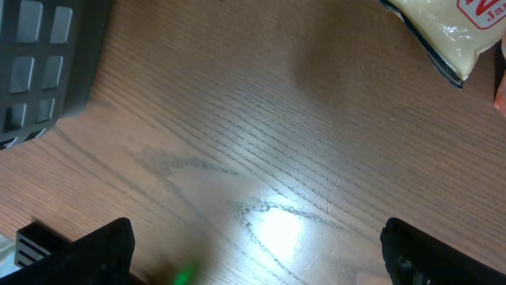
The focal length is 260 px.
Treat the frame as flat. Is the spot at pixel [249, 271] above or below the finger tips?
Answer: below
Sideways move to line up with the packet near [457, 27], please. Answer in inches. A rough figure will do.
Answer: right by 4
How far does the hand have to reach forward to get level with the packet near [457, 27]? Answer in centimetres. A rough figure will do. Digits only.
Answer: 7
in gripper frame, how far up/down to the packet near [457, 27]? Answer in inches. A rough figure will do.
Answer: up by 3
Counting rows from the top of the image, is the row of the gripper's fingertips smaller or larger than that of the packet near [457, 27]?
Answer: larger
